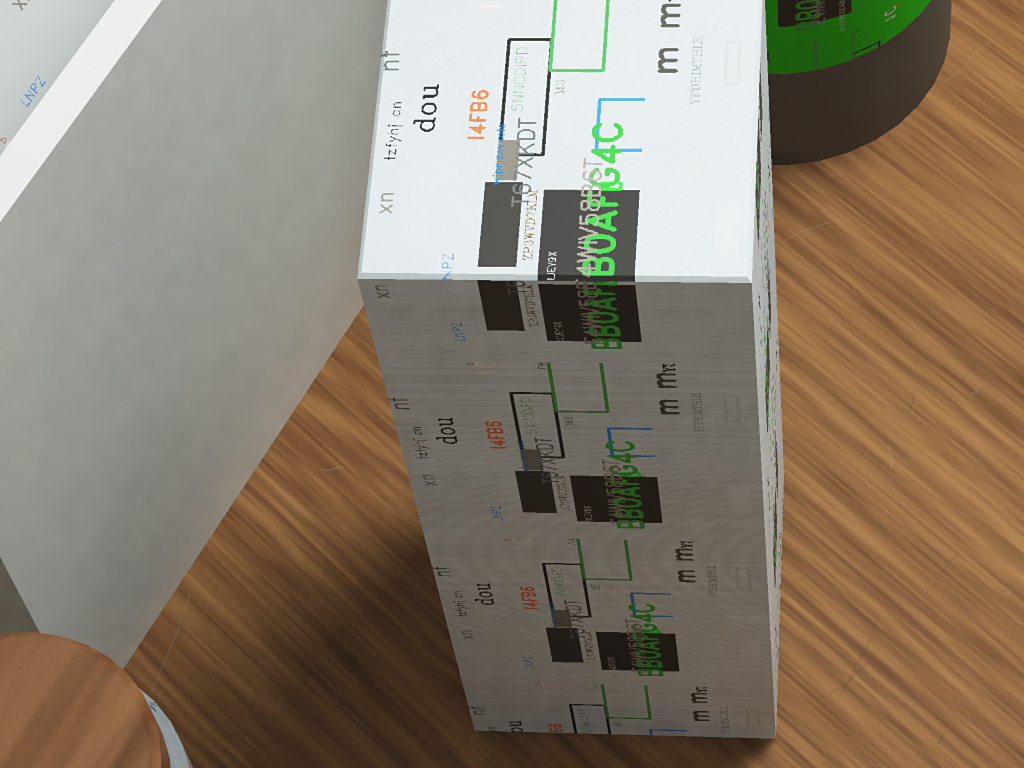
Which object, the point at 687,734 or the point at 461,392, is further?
the point at 687,734

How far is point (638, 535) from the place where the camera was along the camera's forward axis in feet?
2.090

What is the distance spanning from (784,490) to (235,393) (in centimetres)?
13.3

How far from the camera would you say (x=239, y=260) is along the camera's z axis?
0.714 metres

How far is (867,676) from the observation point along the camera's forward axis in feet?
2.391

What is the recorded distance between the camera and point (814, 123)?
2.575 feet

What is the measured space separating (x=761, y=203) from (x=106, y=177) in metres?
0.139

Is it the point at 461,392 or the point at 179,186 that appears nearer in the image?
the point at 461,392

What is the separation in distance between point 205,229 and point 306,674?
0.379 ft

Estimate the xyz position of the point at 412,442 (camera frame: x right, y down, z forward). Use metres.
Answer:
(-0.019, 0.011, 0.609)

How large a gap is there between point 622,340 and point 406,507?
20.1cm

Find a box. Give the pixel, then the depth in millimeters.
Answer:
[586, 352], 574 millimeters

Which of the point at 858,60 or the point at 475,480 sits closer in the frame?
the point at 475,480

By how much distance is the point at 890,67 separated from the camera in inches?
30.64

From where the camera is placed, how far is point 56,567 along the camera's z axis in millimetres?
692

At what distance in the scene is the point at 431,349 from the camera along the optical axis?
57.7 centimetres

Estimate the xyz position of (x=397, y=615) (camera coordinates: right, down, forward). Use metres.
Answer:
(-0.027, 0.055, 0.748)

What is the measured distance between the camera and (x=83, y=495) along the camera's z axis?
69.0 cm
